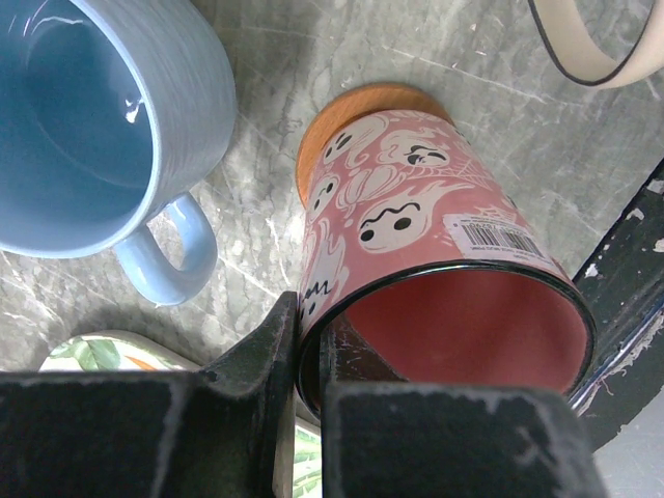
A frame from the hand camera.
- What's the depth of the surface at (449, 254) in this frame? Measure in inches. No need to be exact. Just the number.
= 4
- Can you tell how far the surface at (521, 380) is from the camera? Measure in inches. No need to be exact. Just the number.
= 5
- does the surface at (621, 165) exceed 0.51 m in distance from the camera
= No.
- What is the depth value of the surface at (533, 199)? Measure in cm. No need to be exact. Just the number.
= 23
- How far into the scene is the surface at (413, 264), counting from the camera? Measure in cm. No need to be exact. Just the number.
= 10
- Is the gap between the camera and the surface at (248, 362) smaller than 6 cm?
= No.
